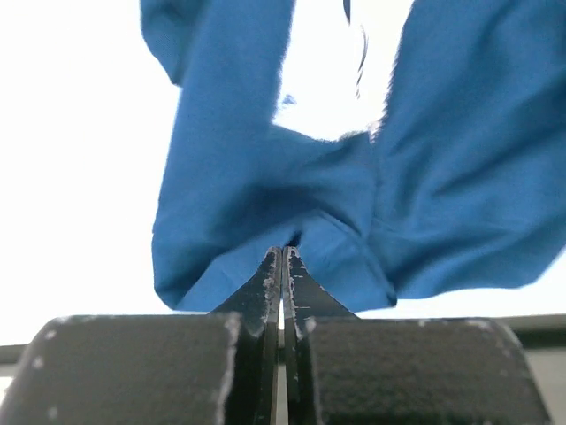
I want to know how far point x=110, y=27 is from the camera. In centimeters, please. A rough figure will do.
About 24 cm.
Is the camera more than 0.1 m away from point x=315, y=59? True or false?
True
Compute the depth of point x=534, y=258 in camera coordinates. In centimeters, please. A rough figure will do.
23 cm from the camera.
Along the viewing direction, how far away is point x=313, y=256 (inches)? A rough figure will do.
It's 9 in away.
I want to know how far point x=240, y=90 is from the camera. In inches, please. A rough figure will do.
It's roughly 9 in from the lens.
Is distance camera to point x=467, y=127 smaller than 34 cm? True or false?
True
